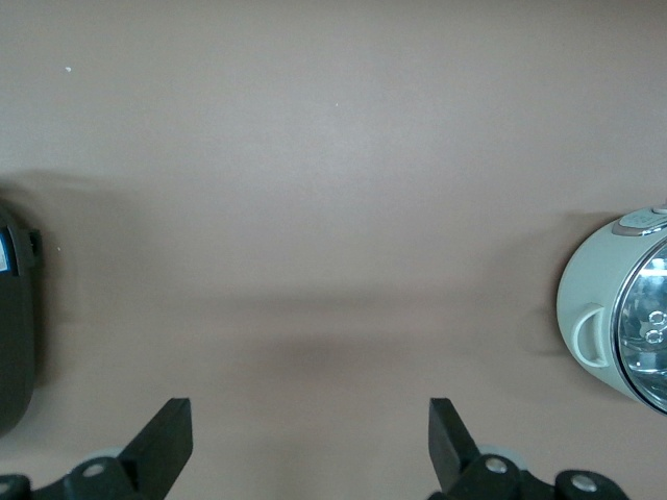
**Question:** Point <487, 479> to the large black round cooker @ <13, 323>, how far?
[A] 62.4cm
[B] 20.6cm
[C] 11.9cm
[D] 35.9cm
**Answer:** A

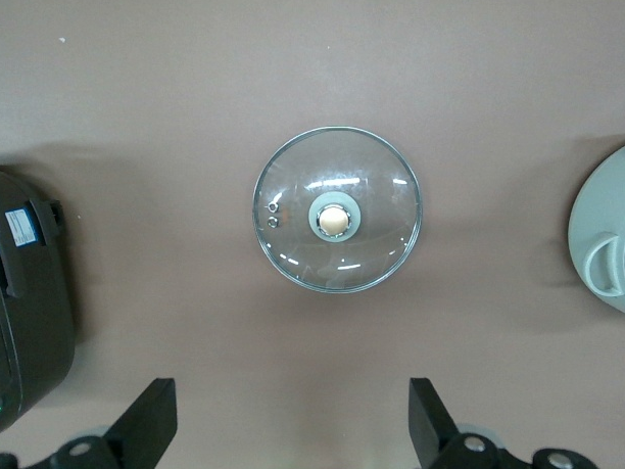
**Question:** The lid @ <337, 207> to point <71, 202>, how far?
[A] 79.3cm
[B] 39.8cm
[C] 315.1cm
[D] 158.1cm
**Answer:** B

